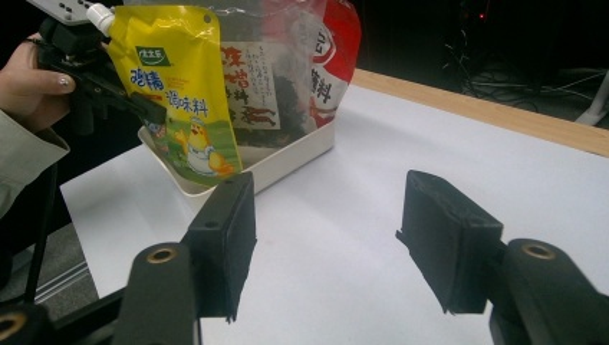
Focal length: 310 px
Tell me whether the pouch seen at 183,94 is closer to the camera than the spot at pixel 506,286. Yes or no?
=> No
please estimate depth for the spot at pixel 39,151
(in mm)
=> About 364 mm
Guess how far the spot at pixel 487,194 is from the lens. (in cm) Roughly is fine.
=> About 34 cm
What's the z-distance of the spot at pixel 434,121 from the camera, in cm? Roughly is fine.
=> About 46 cm
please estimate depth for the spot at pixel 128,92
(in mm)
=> About 346 mm
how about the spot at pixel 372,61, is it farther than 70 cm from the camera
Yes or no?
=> Yes
